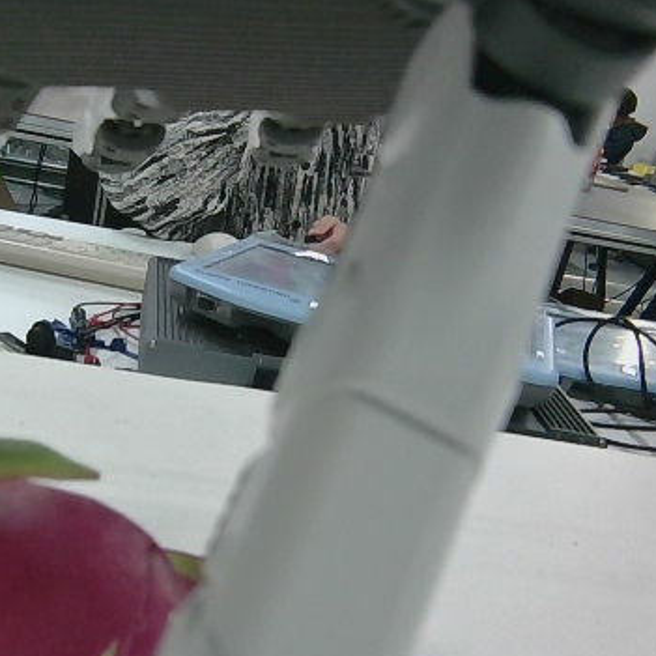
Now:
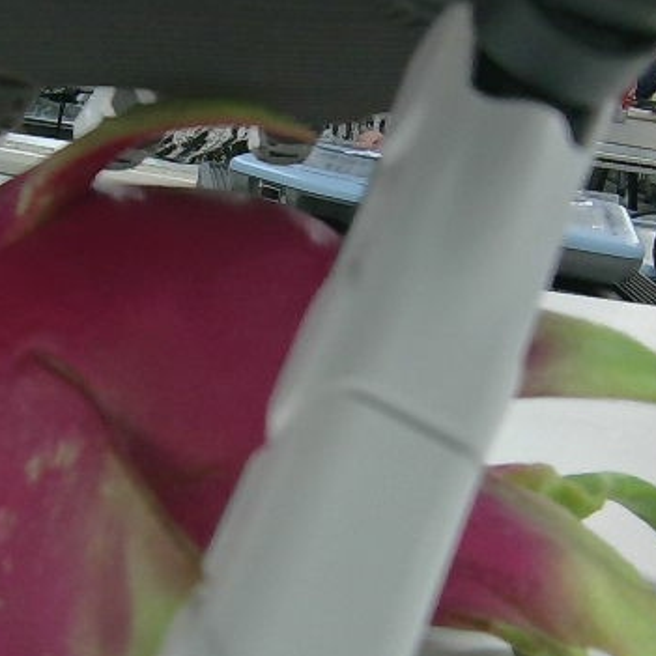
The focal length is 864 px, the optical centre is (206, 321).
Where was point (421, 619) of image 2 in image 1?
out of view
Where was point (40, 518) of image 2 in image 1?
out of view
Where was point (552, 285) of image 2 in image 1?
hidden
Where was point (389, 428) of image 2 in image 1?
out of view
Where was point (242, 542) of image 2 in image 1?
out of view
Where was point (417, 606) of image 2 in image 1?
out of view
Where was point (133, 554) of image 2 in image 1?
out of view
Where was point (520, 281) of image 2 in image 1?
on the gripper
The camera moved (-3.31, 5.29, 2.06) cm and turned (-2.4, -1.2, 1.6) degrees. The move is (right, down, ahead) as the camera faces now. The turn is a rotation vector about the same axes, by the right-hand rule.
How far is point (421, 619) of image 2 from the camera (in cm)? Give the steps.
Match in image 1: out of view, so can't triangulate
Depth by eye: about 6.6 cm
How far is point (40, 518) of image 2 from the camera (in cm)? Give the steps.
Match in image 1: out of view, so can't triangulate
Depth by eye: about 11.2 cm
